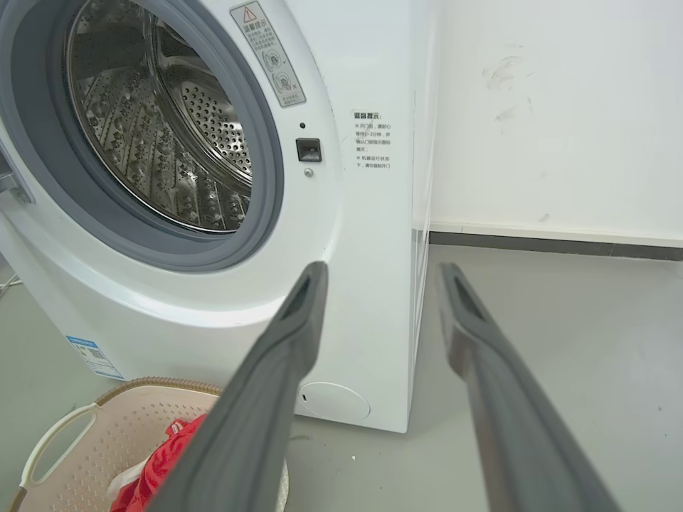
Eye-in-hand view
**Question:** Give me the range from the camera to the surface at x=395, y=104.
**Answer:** 27.0 cm

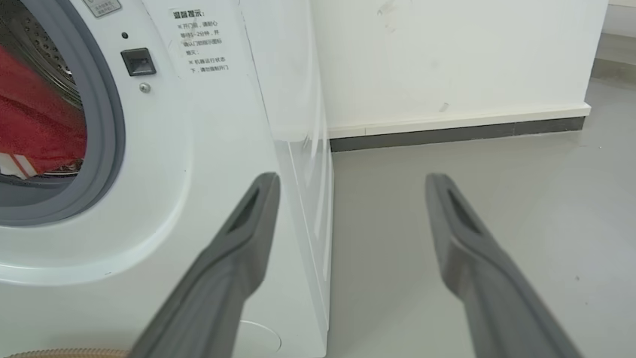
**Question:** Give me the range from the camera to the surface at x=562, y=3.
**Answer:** 75.3 cm

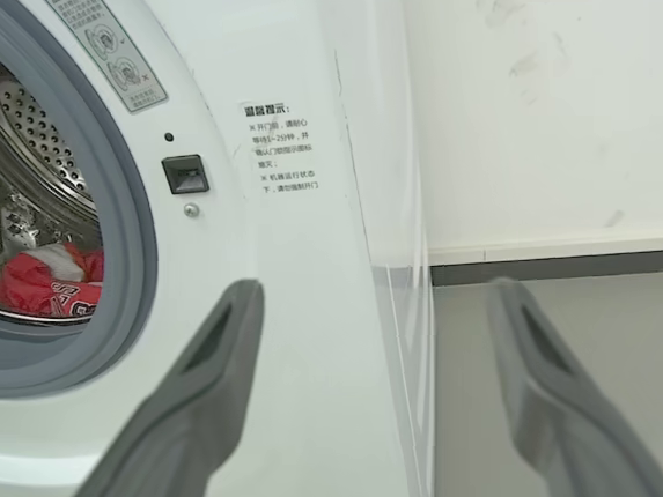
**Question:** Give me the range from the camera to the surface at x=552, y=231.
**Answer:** 93.6 cm

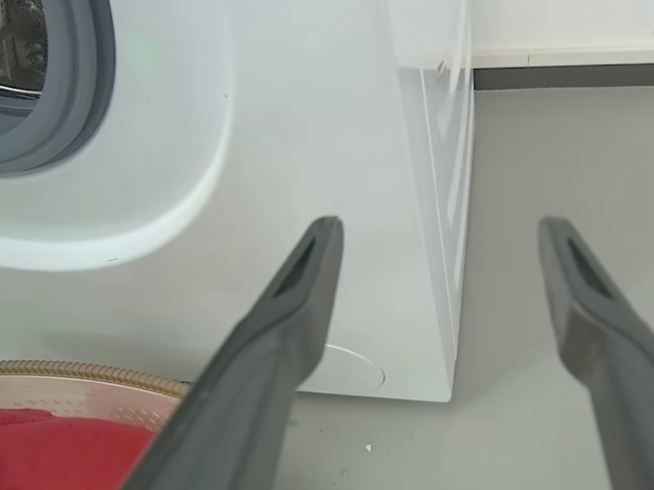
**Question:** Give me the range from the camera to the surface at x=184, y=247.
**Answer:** 36.4 cm

